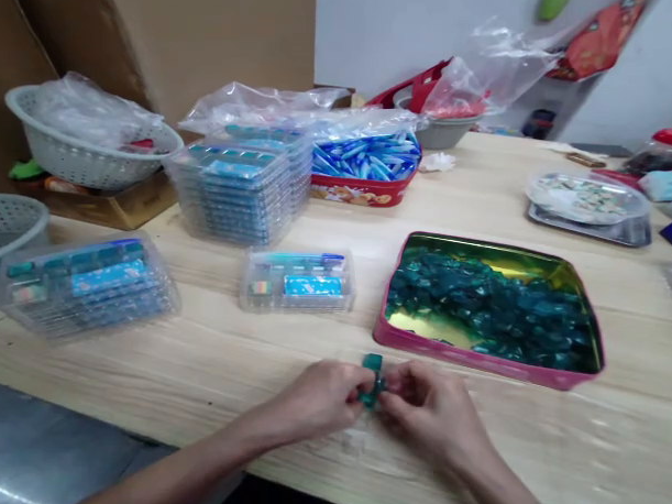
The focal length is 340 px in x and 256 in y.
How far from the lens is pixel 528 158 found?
3.301 ft

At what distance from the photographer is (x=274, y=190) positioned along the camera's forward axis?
494mm

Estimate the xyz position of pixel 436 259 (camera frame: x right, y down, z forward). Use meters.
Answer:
(0.152, 0.015, 0.532)

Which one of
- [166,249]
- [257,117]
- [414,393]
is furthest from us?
[257,117]

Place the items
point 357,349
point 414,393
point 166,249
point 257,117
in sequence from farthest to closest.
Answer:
point 257,117
point 166,249
point 357,349
point 414,393

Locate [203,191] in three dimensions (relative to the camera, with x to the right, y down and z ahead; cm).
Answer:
(-19.4, -11.6, 48.9)

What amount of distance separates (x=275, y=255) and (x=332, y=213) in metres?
0.229

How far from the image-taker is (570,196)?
0.786 m

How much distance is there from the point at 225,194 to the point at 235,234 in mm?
104

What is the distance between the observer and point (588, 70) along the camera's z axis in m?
1.441

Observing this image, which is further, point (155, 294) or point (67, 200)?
point (67, 200)

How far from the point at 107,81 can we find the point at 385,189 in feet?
1.870

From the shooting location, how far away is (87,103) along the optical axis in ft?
1.507

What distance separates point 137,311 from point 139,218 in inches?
11.34

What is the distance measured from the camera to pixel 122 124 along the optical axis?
20.52 inches

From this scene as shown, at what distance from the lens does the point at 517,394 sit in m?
0.400

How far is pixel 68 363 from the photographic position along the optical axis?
1.235 feet

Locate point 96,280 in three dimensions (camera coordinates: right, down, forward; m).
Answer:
(-0.266, 0.041, 0.365)

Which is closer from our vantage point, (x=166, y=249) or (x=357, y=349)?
(x=357, y=349)

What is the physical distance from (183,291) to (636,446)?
566 mm

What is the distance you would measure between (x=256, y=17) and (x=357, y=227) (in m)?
0.651

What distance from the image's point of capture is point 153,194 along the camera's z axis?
1.986 ft

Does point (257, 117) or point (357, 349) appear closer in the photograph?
point (357, 349)
